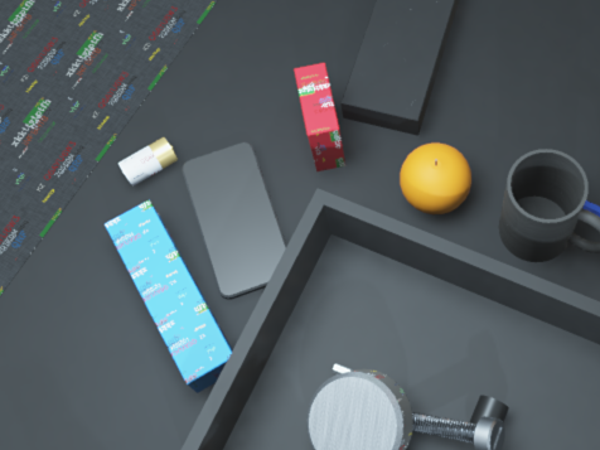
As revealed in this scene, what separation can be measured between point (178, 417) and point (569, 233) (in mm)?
379

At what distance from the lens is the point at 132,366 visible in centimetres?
85.7

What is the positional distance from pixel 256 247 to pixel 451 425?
0.810 feet

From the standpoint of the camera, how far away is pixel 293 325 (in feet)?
2.784

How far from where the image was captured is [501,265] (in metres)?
0.769

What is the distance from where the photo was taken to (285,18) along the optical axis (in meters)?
0.977

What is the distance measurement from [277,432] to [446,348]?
165 mm

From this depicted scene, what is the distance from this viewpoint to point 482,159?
2.917 ft

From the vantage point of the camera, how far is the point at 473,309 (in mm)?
832

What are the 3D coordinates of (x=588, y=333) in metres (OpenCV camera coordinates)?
(0.251, 0.095, 0.793)

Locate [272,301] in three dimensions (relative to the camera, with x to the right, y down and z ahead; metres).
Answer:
(-0.022, 0.064, 0.783)

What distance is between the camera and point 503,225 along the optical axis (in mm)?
825

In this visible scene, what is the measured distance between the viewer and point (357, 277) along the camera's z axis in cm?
85.8
